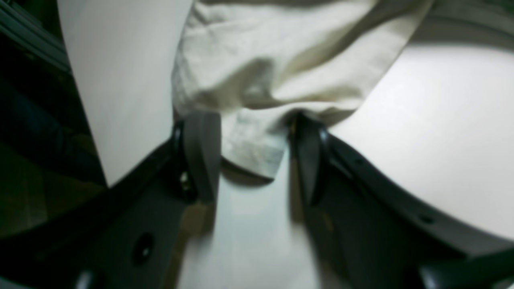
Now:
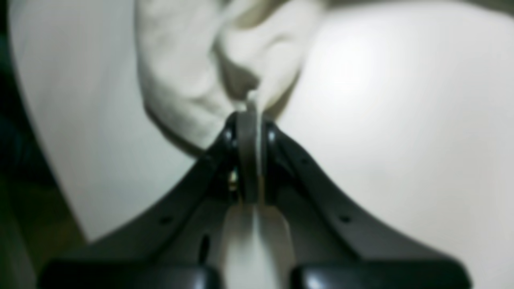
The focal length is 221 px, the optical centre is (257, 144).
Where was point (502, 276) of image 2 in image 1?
out of view
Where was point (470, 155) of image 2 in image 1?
out of view
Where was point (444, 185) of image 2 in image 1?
out of view
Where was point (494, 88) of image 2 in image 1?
out of view
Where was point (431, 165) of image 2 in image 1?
out of view
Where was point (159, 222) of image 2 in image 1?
on the gripper
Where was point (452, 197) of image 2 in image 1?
out of view
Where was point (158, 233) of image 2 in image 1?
on the gripper
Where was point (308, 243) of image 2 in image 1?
on the gripper
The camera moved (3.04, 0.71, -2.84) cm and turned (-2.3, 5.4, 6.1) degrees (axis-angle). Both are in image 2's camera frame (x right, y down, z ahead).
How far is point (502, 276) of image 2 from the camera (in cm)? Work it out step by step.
Same point in image 1: out of view, so can't triangulate
Depth ≈ 8.9 cm
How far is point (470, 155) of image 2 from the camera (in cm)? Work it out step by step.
Same point in image 1: out of view, so can't triangulate
Depth ≈ 10.4 cm
